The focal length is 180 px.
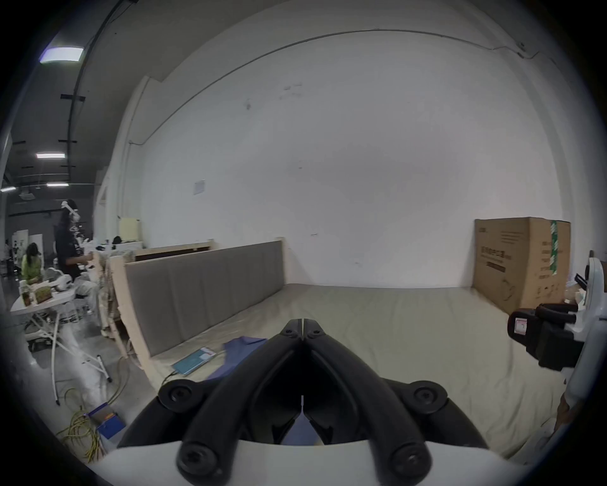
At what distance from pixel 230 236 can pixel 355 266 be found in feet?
3.973

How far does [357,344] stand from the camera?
1.918ft

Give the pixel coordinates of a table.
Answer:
(38, 306)

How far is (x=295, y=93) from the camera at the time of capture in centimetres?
131.9

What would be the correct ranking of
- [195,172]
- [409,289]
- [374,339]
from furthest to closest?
1. [195,172]
2. [409,289]
3. [374,339]

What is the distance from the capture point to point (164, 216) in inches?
87.27

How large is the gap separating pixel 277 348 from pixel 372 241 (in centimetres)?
126.3

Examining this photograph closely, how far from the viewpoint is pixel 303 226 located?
1.414 metres

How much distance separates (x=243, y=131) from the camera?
1550mm

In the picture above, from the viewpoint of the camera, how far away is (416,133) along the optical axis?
3.322ft

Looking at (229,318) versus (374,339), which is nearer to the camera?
(374,339)

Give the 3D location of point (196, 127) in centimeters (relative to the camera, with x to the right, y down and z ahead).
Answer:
(-146.4, -158.7, 182.8)

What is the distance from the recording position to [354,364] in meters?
0.062

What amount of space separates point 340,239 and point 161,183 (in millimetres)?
2915

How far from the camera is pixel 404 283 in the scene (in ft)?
3.810

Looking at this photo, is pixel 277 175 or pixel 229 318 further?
pixel 277 175

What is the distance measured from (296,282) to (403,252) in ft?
2.857

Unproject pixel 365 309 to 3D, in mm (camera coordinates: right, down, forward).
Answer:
(325, 346, 873)
